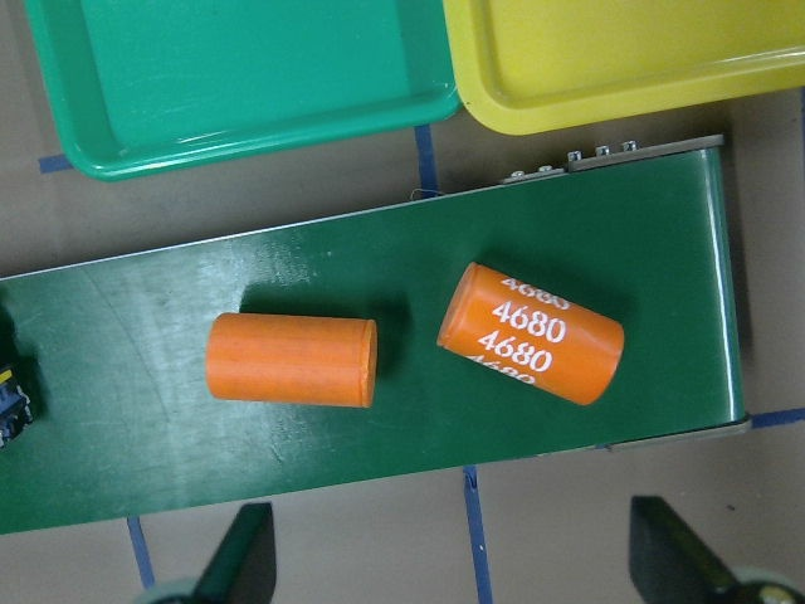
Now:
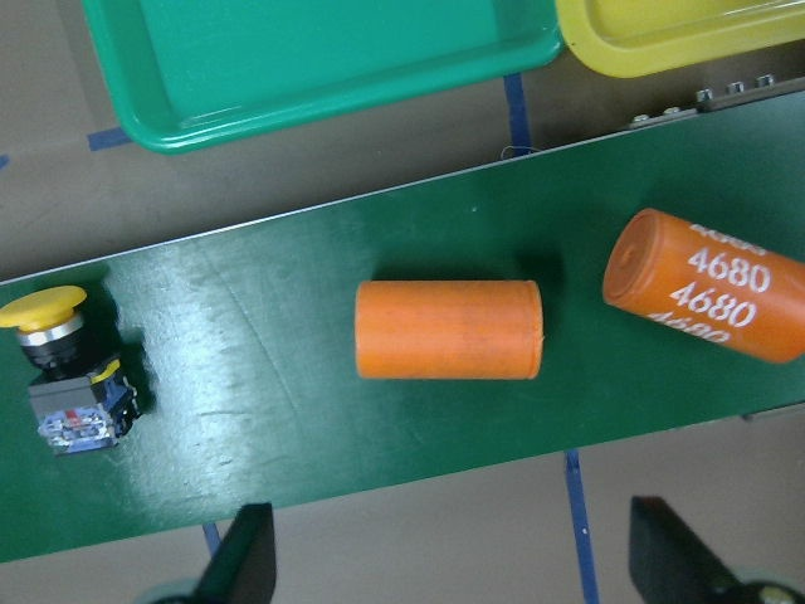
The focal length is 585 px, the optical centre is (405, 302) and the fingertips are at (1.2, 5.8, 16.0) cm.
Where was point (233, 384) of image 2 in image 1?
[116, 398]
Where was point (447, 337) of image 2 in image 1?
[285, 367]
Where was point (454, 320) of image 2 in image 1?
[292, 352]
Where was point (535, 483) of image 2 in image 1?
[433, 501]
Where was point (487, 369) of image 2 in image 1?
[322, 397]
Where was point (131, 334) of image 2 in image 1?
[26, 347]
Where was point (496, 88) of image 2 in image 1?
[408, 137]
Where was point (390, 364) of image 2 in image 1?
[235, 388]
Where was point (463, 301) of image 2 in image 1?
[302, 335]
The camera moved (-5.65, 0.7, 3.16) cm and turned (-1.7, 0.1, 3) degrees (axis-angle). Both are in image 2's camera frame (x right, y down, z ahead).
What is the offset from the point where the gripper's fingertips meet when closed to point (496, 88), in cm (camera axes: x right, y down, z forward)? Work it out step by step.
Same point in image 1: (408, 137)
Lens distortion: small
Corrected for the turn = (408, 137) rotated by (1.7, -0.1, -3) degrees = (398, 118)
Disparity in x = 398 - 496 = -98 px
Pixels from centre = 398 - 405 = -7 px
Depth = (focal length * move right - pixels from centre * move ahead) / disparity = (585 * (-5.65) - (-7) * 3.16) / (-98) = (-3305.25 - (-22.12)) / (-98) = -3283.13 / (-98) = 33.5 cm
Right of the camera = (x - centre x) * depth / focal length = (496 - 405) * 33.5 / 585 = 5.2 cm
Down from the camera = (y - centre y) * depth / focal length = (88 - 302) * 33.5 / 585 = -12.3 cm
From the fingertips = (right, down, depth) - fingertips = (5.2, -12.3, 33.5) - (1.2, 5.8, 16.0) = (4.0, -18.1, 17.5) cm
Would closing now pinch that exact spot? no
